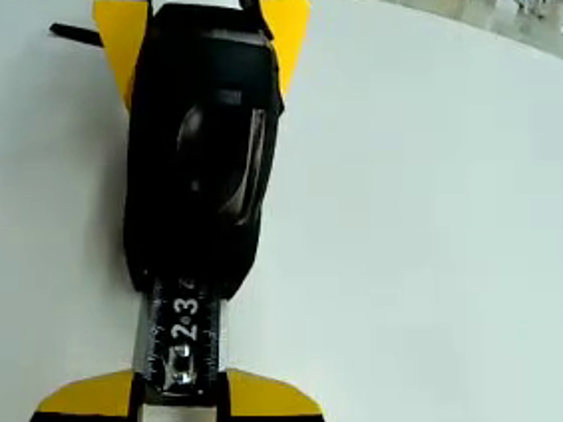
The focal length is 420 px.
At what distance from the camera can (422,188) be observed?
214mm

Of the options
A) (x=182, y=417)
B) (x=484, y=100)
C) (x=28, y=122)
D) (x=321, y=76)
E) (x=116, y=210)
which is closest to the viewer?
(x=182, y=417)

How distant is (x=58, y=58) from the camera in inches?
8.83

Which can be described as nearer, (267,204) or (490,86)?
(267,204)

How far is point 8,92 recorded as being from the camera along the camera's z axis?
19.3cm

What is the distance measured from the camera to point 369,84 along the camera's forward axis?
0.275m

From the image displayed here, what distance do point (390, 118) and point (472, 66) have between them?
0.165m

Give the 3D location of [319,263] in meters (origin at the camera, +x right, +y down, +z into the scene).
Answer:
(0.015, 0.021, 0.168)

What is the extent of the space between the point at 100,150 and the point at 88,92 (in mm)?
51

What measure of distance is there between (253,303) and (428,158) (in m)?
0.141

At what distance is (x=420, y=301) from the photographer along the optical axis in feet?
0.547

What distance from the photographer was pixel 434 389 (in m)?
0.142

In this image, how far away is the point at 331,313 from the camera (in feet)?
0.506

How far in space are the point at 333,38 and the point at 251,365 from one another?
0.263m

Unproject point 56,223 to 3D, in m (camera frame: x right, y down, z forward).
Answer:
(-0.088, 0.007, 0.149)

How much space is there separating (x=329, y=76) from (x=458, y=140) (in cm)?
9.6

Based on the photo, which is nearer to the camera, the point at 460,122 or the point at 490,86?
the point at 460,122

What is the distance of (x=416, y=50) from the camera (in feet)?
1.104

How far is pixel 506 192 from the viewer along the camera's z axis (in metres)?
0.231

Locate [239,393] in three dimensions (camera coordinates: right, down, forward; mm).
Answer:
(-8, 42, 91)

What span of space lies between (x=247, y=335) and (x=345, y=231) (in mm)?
66

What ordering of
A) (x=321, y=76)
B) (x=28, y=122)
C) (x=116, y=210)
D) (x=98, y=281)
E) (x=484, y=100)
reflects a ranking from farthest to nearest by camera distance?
1. (x=484, y=100)
2. (x=321, y=76)
3. (x=28, y=122)
4. (x=116, y=210)
5. (x=98, y=281)
